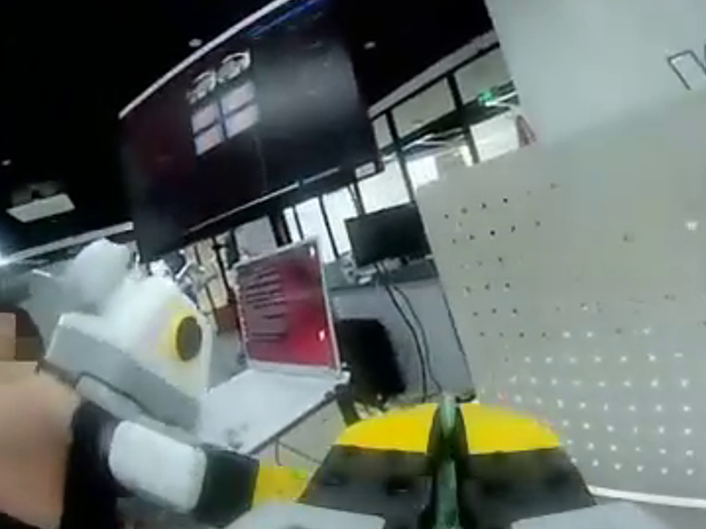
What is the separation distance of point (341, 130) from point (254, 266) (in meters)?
0.408

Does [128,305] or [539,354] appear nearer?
[128,305]

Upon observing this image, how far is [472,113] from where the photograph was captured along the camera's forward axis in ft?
12.604

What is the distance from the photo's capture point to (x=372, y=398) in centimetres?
263.9

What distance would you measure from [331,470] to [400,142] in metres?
5.080

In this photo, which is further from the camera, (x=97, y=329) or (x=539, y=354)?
(x=539, y=354)

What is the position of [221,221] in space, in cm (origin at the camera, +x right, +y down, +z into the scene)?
(-24.2, -7.2, 73.2)

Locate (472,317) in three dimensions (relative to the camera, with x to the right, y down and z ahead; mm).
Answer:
(122, 57, 416)

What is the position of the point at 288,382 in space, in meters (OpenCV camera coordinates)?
(-0.131, 0.228, 0.780)

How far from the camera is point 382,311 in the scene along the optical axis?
2.679 metres

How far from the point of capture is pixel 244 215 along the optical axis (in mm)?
712

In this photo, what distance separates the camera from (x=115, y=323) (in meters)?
0.159

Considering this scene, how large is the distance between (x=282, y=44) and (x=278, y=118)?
12.8cm

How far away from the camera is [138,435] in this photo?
0.124 meters

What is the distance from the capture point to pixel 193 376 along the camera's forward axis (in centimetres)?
19.1

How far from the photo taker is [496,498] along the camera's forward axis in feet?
0.207

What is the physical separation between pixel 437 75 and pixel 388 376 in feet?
10.149

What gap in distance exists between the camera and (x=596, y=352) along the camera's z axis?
0.996 feet

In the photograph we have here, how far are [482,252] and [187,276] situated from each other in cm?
490.6

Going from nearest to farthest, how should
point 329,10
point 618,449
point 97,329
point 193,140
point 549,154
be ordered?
point 97,329, point 549,154, point 618,449, point 329,10, point 193,140

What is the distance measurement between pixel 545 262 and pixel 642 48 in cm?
258.7

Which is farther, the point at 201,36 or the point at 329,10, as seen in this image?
the point at 201,36

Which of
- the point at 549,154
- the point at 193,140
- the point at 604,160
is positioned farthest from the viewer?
the point at 193,140
